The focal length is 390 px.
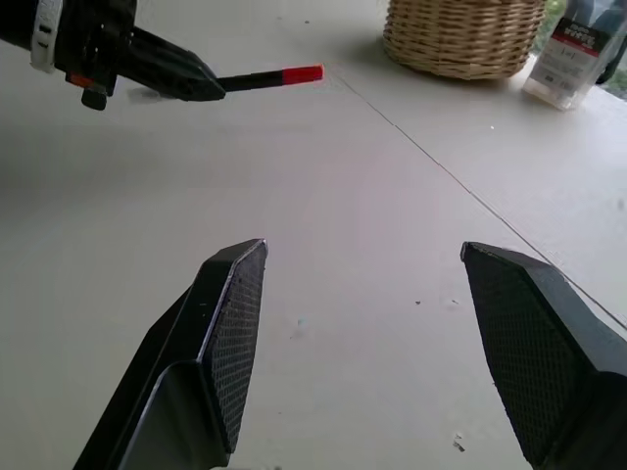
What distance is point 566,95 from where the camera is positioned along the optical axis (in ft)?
1.431

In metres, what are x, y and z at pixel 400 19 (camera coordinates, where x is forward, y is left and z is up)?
(0.470, -0.113, 0.264)

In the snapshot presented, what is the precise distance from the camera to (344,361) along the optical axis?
0.215 m

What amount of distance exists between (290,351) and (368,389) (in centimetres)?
4.7

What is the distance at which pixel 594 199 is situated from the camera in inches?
13.70

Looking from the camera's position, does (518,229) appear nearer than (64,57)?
No

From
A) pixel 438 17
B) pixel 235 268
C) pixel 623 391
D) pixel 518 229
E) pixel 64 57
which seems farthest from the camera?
pixel 438 17

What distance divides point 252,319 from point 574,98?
50.3cm

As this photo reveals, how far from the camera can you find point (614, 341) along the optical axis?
0.198 feet

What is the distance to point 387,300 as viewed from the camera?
9.78 inches

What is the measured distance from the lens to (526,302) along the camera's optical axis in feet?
0.235

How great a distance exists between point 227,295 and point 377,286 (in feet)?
0.644

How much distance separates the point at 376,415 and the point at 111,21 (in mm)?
271

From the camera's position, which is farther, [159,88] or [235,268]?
[159,88]

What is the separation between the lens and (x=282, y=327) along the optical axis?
227 millimetres

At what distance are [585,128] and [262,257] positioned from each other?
49.7 centimetres

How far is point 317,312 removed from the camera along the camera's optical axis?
0.775ft

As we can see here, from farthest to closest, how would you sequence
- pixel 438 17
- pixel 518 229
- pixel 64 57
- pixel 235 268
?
pixel 438 17
pixel 518 229
pixel 64 57
pixel 235 268

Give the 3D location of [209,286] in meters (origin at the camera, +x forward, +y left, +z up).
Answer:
(0.072, 0.019, -0.010)

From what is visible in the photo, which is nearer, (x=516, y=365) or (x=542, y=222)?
(x=516, y=365)

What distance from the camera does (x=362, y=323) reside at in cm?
23.4

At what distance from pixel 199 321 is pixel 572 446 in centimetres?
6.4

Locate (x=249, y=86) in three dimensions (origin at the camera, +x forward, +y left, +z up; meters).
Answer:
(0.302, 0.046, 0.116)
